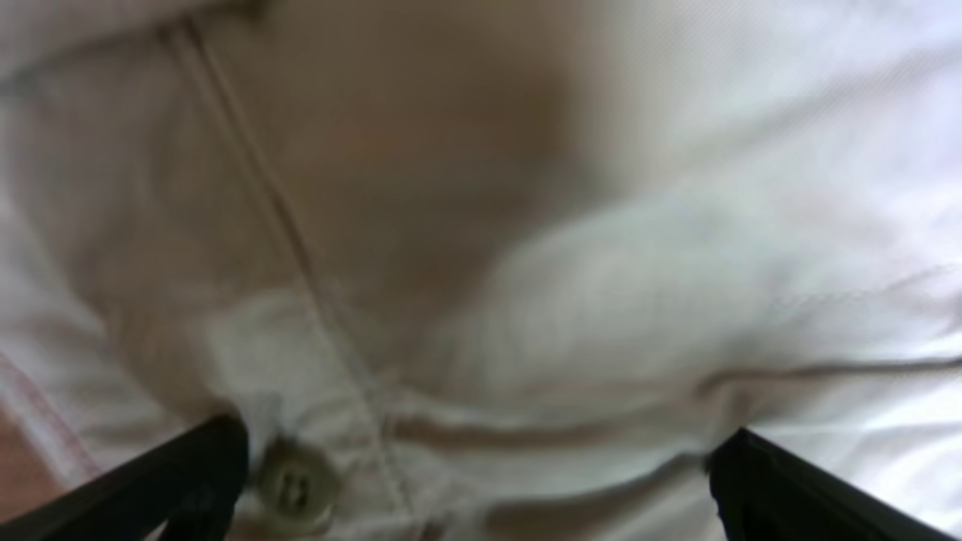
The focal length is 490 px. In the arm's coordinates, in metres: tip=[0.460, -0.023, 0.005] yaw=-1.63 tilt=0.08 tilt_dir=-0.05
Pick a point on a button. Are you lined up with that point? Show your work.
Button: at (296, 484)
Spot straight below the gripper: (479, 436)
Offset right in the picture ≈ -0.037 m
Offset up in the picture ≈ -0.013 m
Picture right, in the arm's axes = (cos(yaw), sin(yaw)) = (cos(-1.63), sin(-1.63)) = (-0.059, -0.998)
Picture up, in the arm's axes = (-sin(yaw), cos(yaw)) = (0.998, -0.059)
Move = offset right * picture right + offset up * picture up = -0.037 * (-0.059, -0.998) + (-0.013) * (0.998, -0.059) = (-0.011, 0.038) m
Target = tip + move = (0.460, -0.023) + (-0.011, 0.038) = (0.449, 0.015) m
Distance to move = sqrt((-0.011)^2 + 0.038^2) = 0.040 m
Lined up (within 0.02 m)? 0.040 >= 0.02, so no
